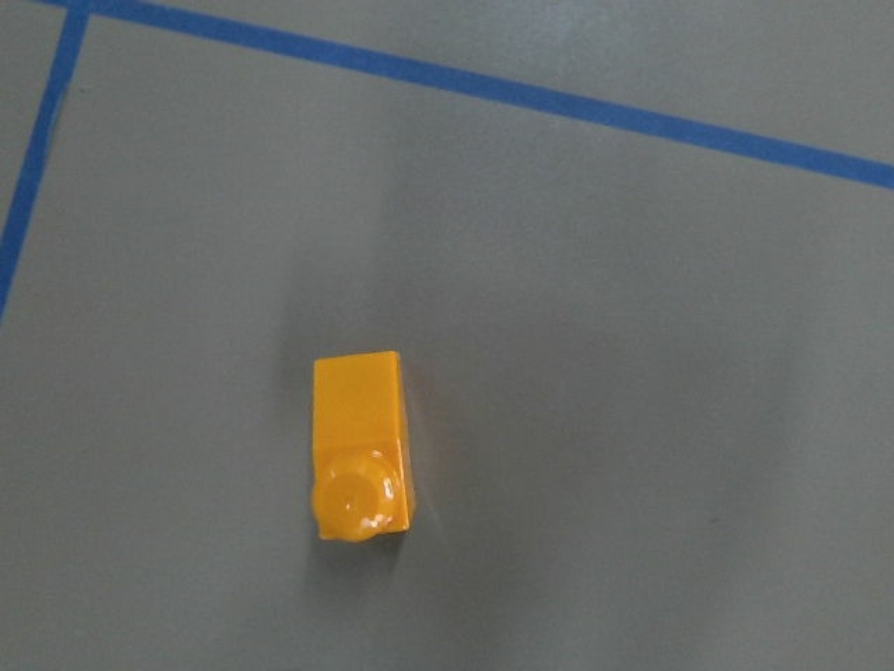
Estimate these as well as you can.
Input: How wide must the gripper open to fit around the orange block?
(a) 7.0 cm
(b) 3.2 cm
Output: b
